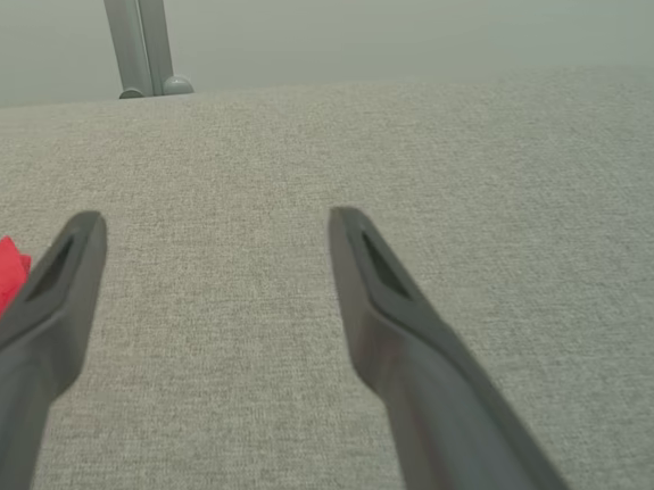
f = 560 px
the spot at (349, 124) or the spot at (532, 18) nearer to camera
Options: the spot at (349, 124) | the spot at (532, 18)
the spot at (349, 124)
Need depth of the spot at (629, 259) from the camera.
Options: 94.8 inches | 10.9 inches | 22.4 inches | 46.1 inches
10.9 inches
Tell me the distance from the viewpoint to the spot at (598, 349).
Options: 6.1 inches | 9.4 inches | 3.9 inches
9.4 inches
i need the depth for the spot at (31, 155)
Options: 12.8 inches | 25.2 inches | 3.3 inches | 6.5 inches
12.8 inches
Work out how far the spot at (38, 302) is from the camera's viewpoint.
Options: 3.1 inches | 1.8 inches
3.1 inches
